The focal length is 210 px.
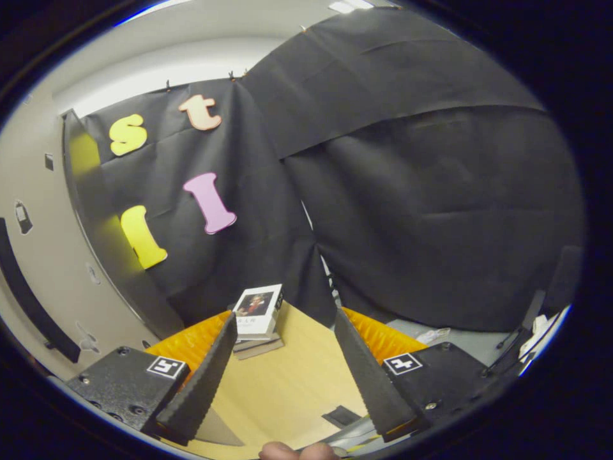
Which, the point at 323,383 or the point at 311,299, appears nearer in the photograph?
the point at 323,383

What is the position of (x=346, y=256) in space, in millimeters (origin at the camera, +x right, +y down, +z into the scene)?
(217, 160, 1081)

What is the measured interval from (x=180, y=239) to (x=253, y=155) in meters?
0.61

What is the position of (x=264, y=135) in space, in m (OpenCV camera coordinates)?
(-0.215, -0.585, 0.991)

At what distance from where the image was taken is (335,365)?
17.08 inches

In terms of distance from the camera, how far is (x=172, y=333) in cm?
39.8

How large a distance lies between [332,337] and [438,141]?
789 mm

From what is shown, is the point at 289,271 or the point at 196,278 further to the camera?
the point at 289,271

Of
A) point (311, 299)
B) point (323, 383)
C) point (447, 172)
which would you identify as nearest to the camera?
point (323, 383)

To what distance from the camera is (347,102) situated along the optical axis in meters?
0.66

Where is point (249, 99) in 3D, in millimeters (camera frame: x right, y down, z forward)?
(-296, -872, 933)

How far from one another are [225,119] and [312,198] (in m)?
0.69

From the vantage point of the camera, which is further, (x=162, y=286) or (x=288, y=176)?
(x=288, y=176)

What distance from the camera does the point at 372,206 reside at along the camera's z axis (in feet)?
2.76

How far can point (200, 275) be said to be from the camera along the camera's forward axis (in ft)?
2.72

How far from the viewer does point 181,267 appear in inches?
30.70

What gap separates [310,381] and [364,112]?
1.00 m

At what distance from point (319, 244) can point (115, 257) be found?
0.99 m

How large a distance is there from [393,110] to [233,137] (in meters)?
0.79

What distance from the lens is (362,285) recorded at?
110.1cm

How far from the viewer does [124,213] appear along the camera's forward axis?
0.66 metres

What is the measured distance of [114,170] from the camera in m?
0.62

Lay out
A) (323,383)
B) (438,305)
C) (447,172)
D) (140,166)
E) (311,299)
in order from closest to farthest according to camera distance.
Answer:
(323,383) < (447,172) < (140,166) < (438,305) < (311,299)
